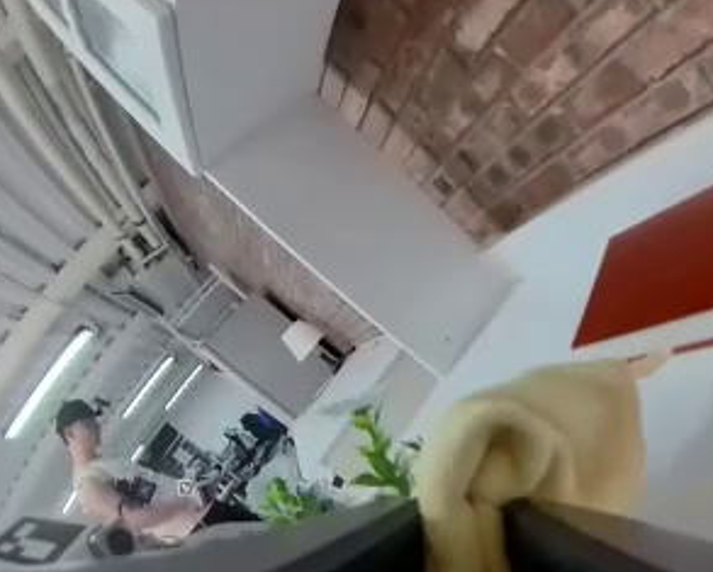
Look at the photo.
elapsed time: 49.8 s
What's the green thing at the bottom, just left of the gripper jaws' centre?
Leaves of a plant
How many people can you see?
There is one person in view.
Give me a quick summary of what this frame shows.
A tilted wrist-camera view of a gripper holding a yellow cloth in a room with white cabinets, brick-patterned walls, green leaves and a person in a cap in the background.
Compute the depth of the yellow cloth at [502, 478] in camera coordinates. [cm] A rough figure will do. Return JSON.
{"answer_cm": 9}
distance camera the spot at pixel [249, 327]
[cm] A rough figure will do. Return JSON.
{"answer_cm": 255}
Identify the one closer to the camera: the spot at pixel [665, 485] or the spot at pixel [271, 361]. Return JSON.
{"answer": "spot at pixel [665, 485]"}
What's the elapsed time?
49.8 s
